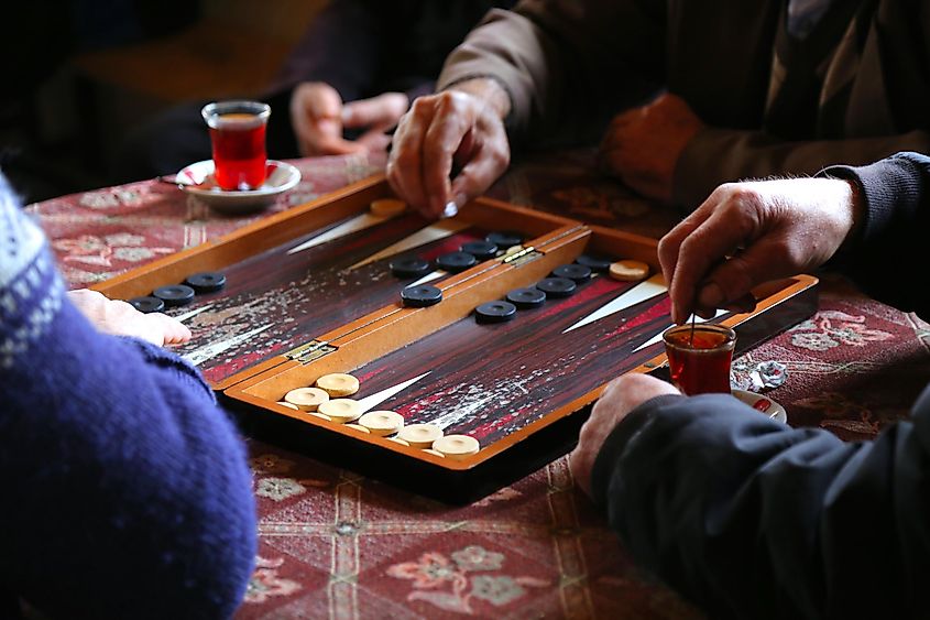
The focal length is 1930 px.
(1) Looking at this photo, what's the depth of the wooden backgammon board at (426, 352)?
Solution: 145.8 centimetres
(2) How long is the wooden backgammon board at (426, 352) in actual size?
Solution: 54.0 centimetres
